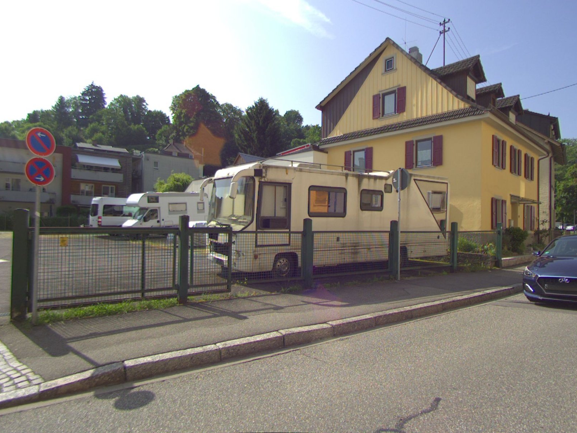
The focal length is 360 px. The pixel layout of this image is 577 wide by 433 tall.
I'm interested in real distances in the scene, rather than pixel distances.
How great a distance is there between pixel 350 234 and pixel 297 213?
2.04 m

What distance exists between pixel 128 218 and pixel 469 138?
64.2 feet

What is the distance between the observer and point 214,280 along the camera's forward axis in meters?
8.82

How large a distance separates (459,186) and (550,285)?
27.5 feet

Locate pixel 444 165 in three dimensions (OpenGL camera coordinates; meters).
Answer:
(6.93, 2.16, -16.08)

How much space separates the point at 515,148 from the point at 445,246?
363 inches

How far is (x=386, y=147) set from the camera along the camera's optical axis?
18.1 m

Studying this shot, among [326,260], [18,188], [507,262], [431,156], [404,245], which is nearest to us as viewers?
[326,260]

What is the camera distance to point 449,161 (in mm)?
15890

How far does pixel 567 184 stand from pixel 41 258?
68335 mm

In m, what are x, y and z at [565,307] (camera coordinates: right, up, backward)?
(5.35, -1.70, -7.02)

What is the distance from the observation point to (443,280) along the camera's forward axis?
375 inches

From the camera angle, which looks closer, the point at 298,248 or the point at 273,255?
the point at 298,248

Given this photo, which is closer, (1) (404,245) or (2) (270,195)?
(2) (270,195)

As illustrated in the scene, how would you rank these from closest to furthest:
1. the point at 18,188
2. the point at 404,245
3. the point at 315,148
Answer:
the point at 404,245
the point at 315,148
the point at 18,188

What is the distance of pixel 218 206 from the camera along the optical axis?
34.3 ft

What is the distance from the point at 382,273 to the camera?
416 inches

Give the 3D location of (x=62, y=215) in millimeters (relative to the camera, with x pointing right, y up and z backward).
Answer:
(-24883, 41, -38293)

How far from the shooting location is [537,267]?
7.95 m

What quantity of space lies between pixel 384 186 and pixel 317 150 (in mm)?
9012

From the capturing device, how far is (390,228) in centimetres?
996

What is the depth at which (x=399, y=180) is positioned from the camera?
984 cm

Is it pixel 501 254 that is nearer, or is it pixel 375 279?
pixel 375 279
